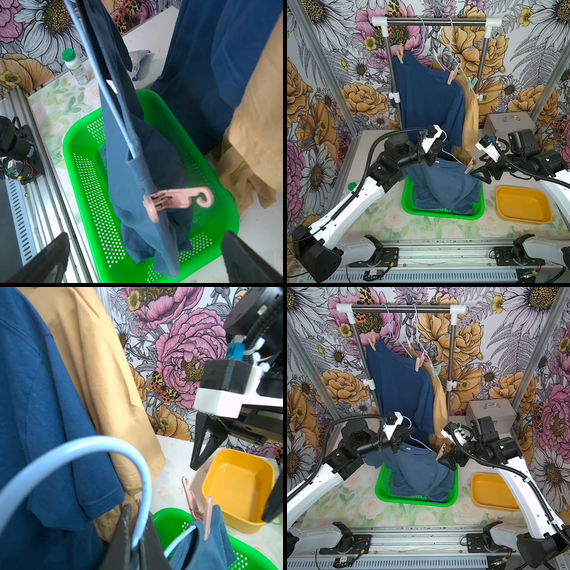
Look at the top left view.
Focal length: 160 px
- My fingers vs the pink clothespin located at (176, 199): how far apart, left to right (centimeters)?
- From here, 2.4 centimeters to the right.
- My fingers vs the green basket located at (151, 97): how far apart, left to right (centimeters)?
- From here, 1.2 centimeters to the right.
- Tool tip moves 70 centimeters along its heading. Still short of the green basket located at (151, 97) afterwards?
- No.
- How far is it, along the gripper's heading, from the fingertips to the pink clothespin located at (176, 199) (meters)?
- Something like 0.037 meters.
